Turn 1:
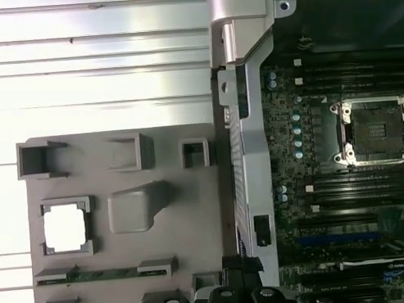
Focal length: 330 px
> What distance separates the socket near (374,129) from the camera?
Estimated at 34.6 centimeters.
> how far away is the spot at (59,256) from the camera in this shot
Roughly 35.9 centimeters from the viewpoint.
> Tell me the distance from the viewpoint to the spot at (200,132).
Somewhere near 36.9 centimeters.
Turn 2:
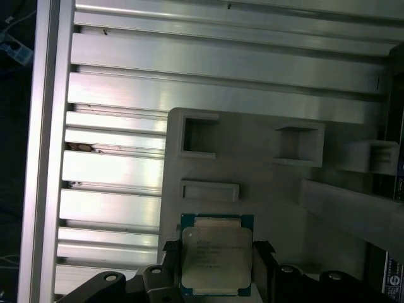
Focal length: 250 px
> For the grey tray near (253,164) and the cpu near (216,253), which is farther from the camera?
The grey tray, I'd say.
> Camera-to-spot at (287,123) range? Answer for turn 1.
It's 35.2 centimeters away.
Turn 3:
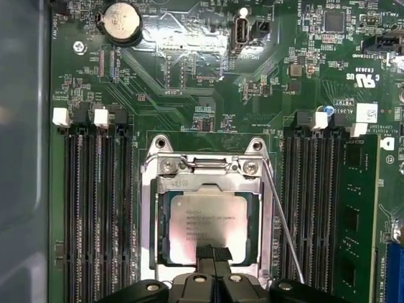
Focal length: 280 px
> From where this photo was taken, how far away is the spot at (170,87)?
I'd estimate 16.2 centimeters.
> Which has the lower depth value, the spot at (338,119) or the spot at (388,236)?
The spot at (338,119), I think.
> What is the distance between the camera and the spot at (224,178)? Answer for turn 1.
It's 35.9 centimeters away.
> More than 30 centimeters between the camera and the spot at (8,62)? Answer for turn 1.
yes
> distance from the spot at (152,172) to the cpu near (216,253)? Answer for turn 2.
Close to 13.1 centimeters.
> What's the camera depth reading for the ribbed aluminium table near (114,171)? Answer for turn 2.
Maybe 25.5 centimeters.
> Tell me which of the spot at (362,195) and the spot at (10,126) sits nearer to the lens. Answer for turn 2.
The spot at (362,195) is the nearer one.
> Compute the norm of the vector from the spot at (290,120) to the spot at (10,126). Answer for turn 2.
My estimate is 118.2 centimeters.
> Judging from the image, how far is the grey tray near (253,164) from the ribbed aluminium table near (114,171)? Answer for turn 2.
Just about 14.1 centimeters.
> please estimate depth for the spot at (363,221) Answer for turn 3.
Its depth is about 14.5 centimeters.
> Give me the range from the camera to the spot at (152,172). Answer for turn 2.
25.5 centimeters from the camera.
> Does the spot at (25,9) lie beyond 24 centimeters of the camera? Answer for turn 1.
yes
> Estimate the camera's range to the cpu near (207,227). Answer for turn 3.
About 15.9 centimeters.
